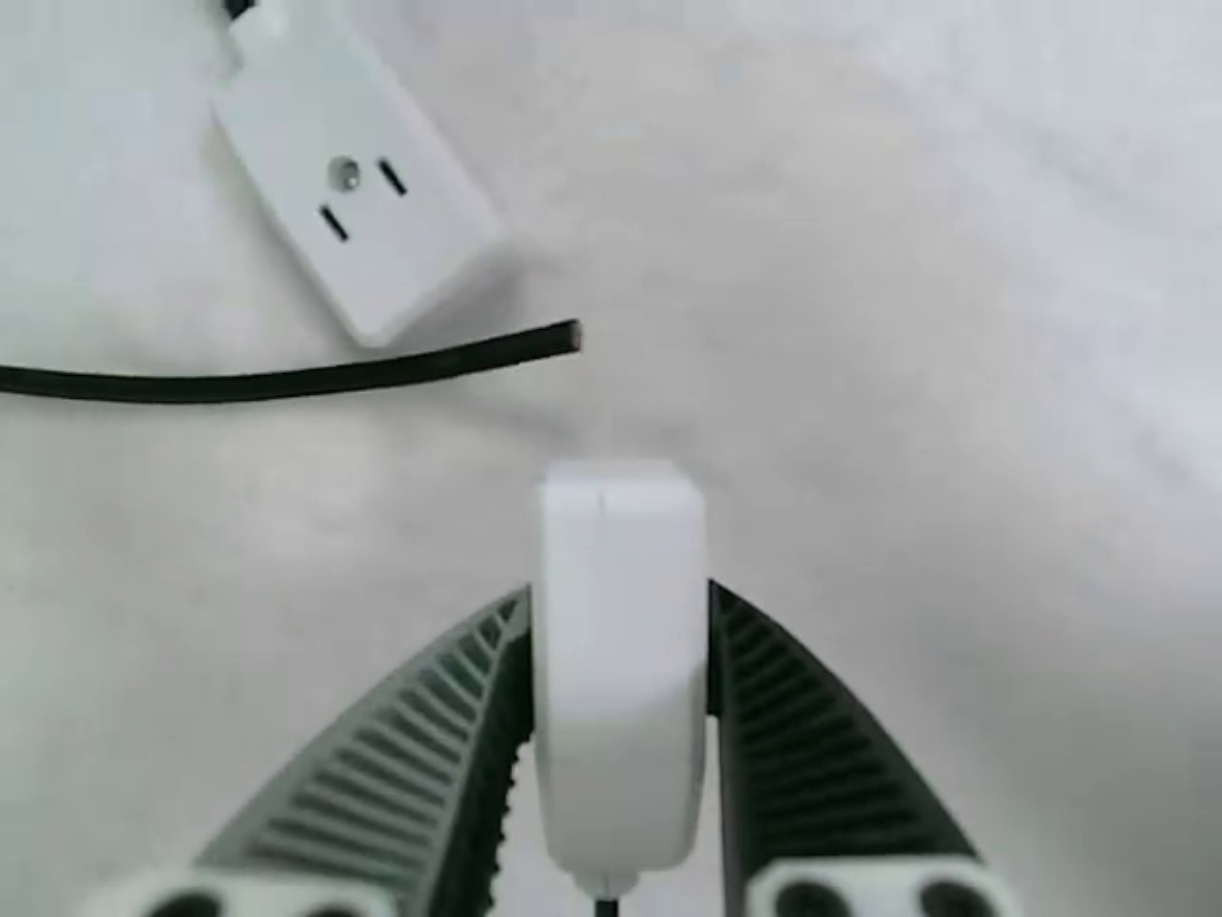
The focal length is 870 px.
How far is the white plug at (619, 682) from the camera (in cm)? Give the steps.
Actual size ≈ 2.2 cm
Edge pixels: (533, 682), (705, 682)
Size in pixels = 705 - 533 = 172 px
Depth = focal length * actual size / size in pixels = 870 * 2.2 / 172 = 11.1 cm
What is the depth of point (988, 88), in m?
0.130
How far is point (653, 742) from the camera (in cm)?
11.3
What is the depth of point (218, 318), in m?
0.146
